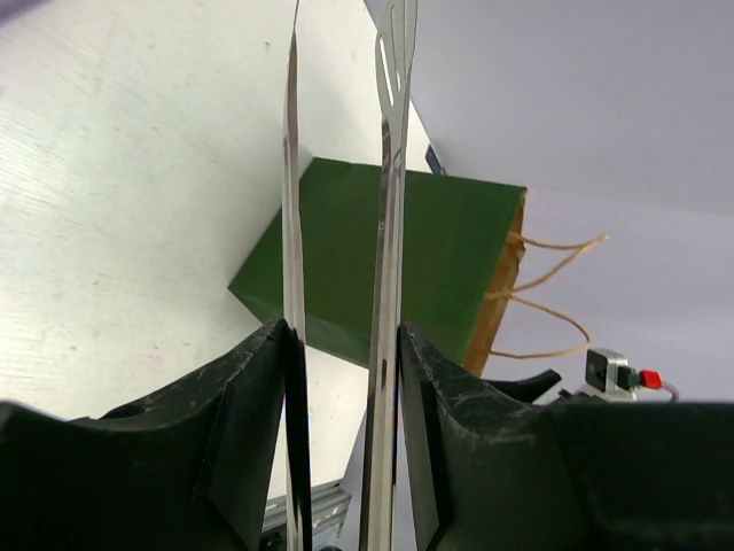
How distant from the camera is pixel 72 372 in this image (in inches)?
14.50

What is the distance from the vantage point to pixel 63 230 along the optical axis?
33.6 centimetres

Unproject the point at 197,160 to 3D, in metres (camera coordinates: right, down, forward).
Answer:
(-0.153, -0.114, 0.428)

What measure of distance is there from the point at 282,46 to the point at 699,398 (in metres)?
0.86

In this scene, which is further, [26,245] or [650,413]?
[26,245]

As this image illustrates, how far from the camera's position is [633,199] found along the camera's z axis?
87.7 centimetres

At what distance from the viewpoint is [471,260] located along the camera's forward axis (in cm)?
42.9

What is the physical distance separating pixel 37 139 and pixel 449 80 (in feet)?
1.95

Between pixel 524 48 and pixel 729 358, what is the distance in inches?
24.94

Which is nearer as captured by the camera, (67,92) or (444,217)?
(67,92)

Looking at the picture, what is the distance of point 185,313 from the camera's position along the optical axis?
1.504 ft

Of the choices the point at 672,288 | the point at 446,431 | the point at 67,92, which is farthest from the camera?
the point at 672,288

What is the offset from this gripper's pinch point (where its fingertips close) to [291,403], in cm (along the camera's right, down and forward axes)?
(-1.5, 2.1, -1.2)

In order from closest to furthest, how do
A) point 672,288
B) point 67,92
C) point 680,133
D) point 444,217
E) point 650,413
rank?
1. point 650,413
2. point 67,92
3. point 444,217
4. point 680,133
5. point 672,288

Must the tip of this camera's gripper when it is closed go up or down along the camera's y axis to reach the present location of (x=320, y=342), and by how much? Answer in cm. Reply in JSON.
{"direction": "down", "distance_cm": 5.6}

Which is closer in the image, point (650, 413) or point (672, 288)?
point (650, 413)

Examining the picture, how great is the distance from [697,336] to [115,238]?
0.92m

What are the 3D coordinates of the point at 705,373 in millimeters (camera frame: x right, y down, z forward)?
(606, 163, 776)

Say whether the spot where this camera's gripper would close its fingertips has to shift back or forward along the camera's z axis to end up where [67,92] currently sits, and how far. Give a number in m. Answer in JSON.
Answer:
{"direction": "forward", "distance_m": 0.166}

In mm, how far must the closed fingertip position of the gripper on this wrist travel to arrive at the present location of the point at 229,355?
47

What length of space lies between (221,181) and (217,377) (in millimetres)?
400

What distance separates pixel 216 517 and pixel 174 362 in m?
0.41

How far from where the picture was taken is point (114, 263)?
14.87 inches

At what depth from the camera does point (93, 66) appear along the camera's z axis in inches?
12.87

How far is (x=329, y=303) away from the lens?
45.4 centimetres

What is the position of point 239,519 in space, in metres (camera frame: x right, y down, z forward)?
(-0.026, 0.053, 0.098)

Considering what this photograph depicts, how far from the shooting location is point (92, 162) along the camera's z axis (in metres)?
0.34
